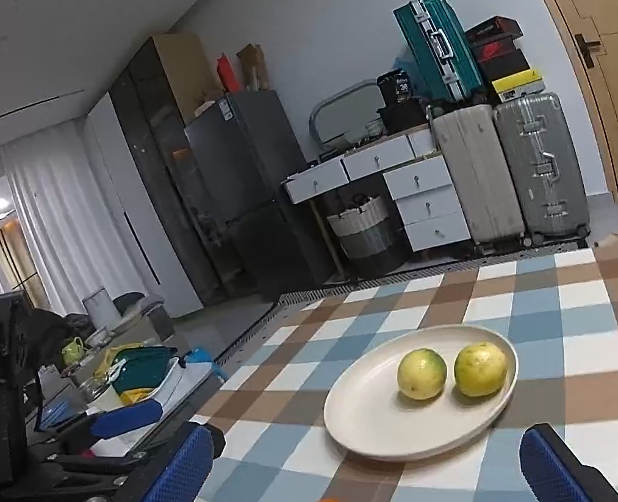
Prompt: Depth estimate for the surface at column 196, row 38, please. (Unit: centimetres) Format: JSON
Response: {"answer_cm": 279.6}

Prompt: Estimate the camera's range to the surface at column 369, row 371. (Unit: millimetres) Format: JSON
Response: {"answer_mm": 410}

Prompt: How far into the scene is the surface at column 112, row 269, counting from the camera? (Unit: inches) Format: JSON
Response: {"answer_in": 136.1}

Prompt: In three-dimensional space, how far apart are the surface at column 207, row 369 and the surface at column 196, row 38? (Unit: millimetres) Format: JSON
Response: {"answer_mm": 2958}

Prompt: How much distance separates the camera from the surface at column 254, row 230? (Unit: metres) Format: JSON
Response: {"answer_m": 2.562}

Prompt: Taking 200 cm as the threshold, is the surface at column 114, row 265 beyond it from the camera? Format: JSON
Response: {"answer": true}

